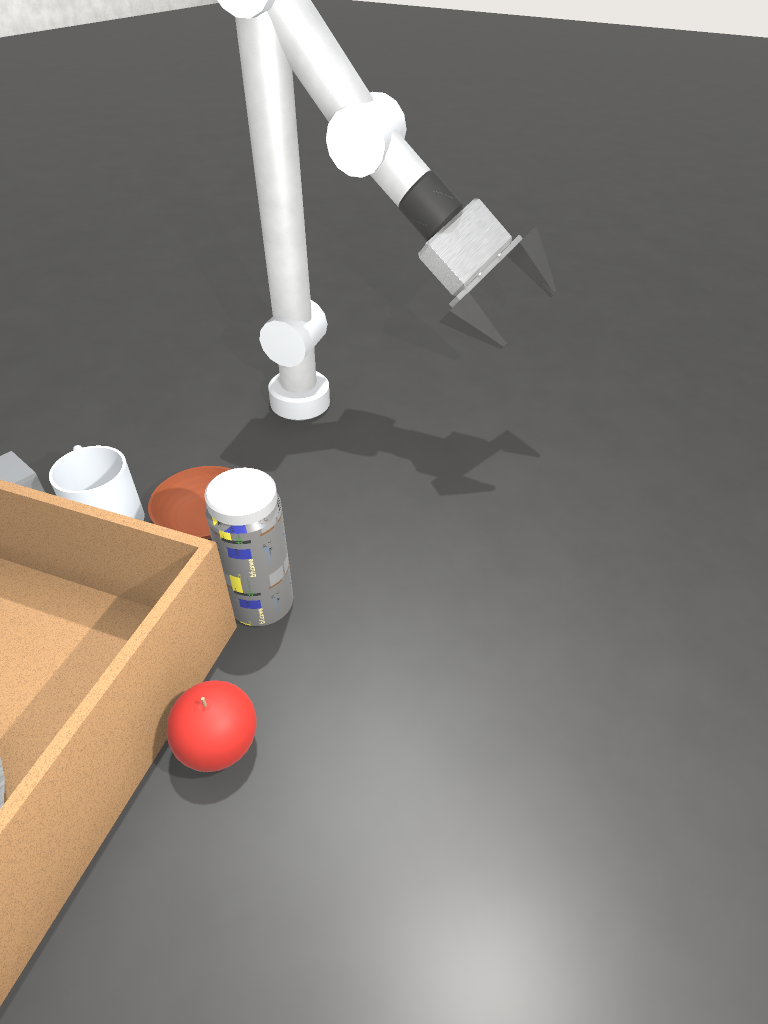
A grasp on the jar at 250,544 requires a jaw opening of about 56 millimeters.
